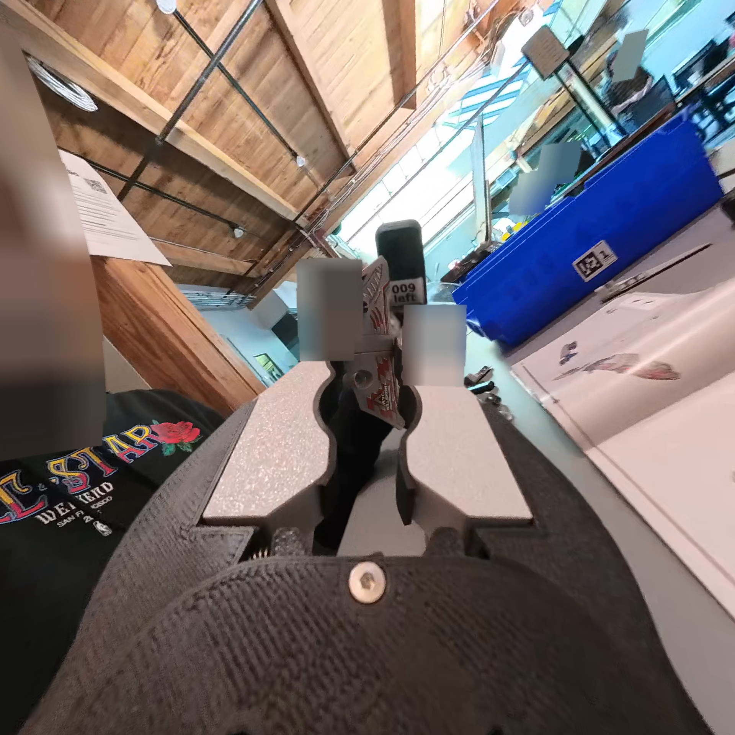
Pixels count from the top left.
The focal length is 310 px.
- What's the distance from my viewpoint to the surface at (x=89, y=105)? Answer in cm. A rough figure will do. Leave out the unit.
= 180
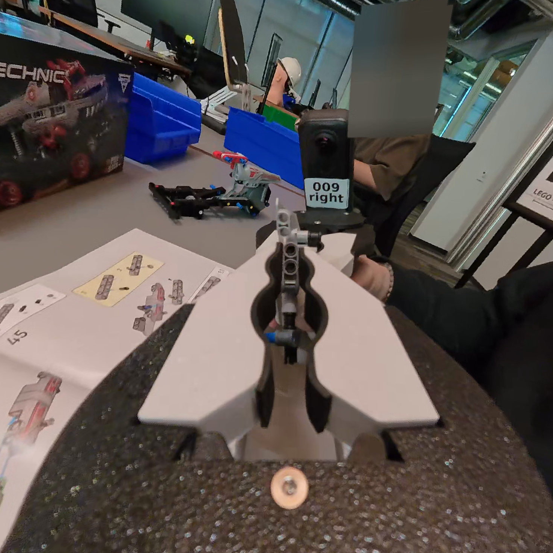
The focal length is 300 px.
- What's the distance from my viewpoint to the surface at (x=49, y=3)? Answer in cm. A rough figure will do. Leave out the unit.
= 343
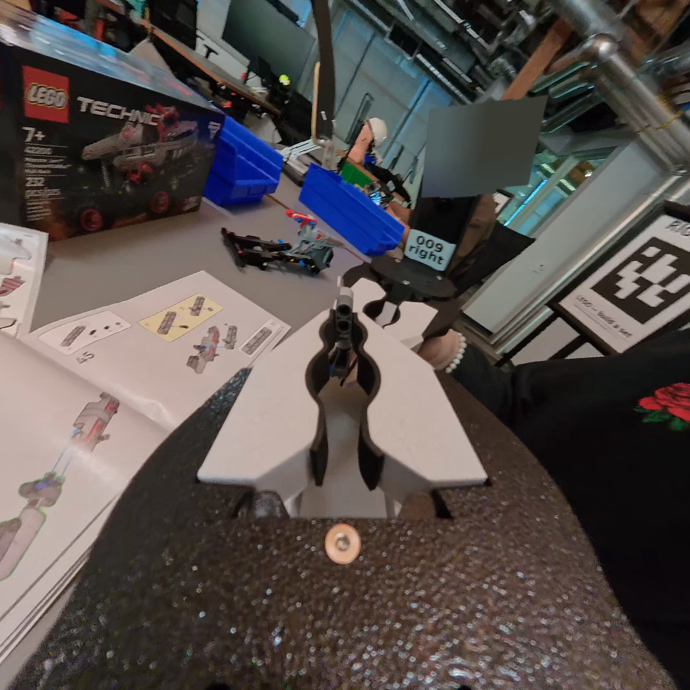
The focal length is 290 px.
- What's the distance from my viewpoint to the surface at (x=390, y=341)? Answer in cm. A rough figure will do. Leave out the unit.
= 11
